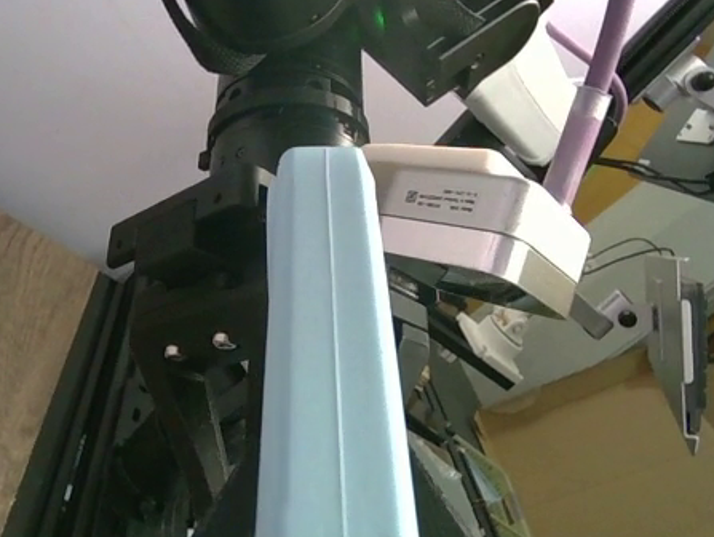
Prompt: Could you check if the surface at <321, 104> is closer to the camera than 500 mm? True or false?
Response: True

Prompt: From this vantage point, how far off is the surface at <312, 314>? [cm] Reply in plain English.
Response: Along the camera's viewing axis, the surface at <312, 314> is 7.1 cm out.

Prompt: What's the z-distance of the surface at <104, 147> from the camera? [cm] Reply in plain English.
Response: The z-distance from the camera to the surface at <104, 147> is 67.1 cm.

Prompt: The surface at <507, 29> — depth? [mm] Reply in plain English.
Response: Measured from the camera, the surface at <507, 29> is 244 mm away.

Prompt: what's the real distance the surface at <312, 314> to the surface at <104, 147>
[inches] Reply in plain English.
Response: A string stretched from the surface at <312, 314> to the surface at <104, 147> would measure 26.5 in.

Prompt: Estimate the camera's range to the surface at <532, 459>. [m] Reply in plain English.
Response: The surface at <532, 459> sits 3.527 m from the camera.

